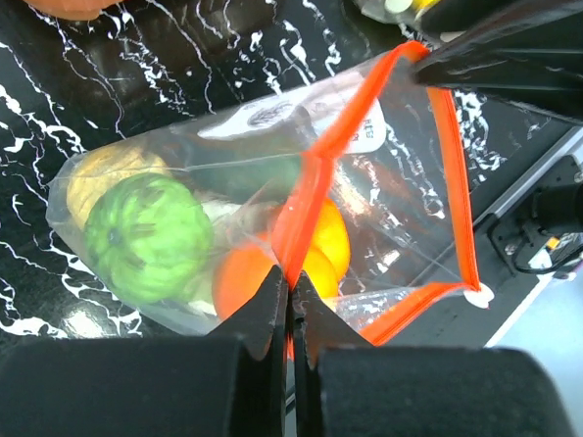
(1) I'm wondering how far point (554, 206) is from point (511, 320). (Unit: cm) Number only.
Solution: 15.6
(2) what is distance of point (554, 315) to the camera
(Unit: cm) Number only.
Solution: 51.8
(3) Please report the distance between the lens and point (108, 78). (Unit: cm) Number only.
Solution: 35.0
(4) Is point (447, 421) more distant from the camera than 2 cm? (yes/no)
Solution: yes
